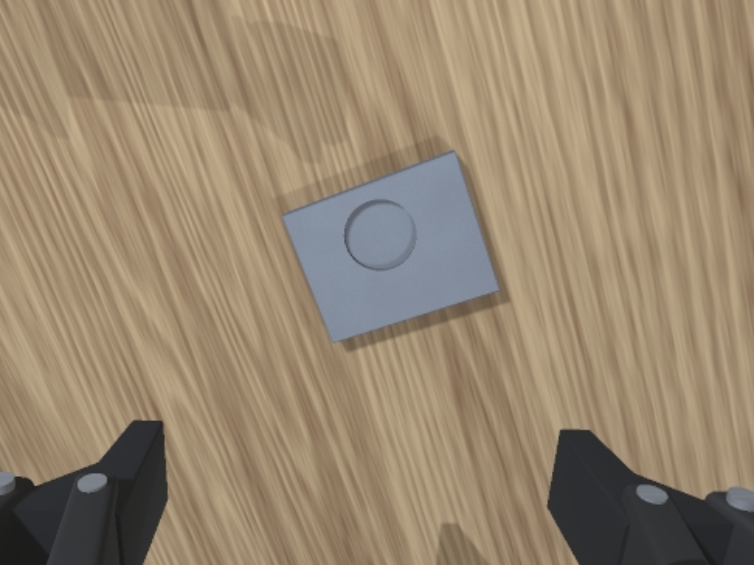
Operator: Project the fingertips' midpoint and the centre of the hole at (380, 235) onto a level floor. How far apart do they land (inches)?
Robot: 1.0 inches.
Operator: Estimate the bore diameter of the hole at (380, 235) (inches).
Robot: 1.1 inches.
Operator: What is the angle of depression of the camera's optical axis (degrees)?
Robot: 74 deg.
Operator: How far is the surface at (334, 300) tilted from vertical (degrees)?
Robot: 90 deg.
